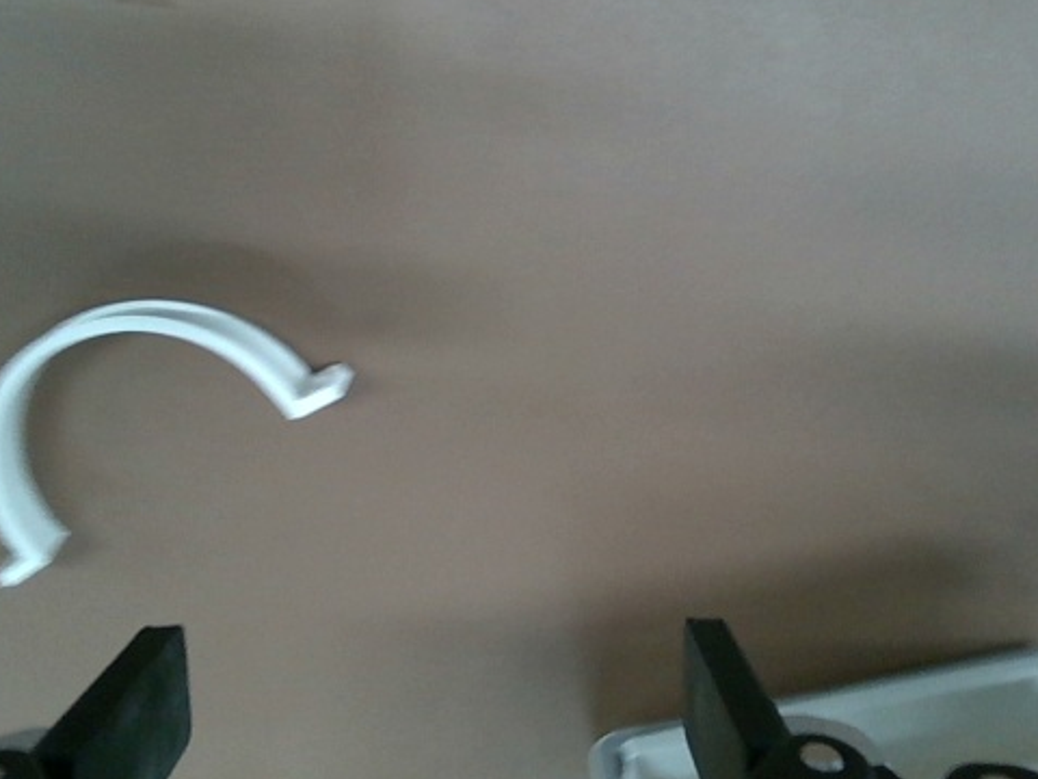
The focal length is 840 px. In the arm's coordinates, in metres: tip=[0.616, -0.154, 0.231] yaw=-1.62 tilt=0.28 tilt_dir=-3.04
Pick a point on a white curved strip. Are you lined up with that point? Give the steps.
White curved strip: pixel (27, 526)
Going straight down, the gripper lands at: (446, 273)
Offset right in the picture: about -0.207 m
Offset up in the picture: about -0.113 m
Picture right, in the arm's axes = (cos(yaw), sin(yaw)) = (cos(-1.62), sin(-1.62)) = (-0.049, -0.999)
Picture up, in the arm's axes = (-sin(yaw), cos(yaw)) = (0.999, -0.049)
Move = offset right * picture right + offset up * picture up = -0.207 * (-0.049, -0.999) + (-0.113) * (0.999, -0.049) = (-0.103, 0.212) m
Target = tip + move = (0.616, -0.154) + (-0.103, 0.212) = (0.513, 0.058) m
Length of the move = sqrt((-0.103)^2 + 0.212^2) = 0.236 m
Lined up (within 0.02 m)? 0.236 >= 0.02, so no
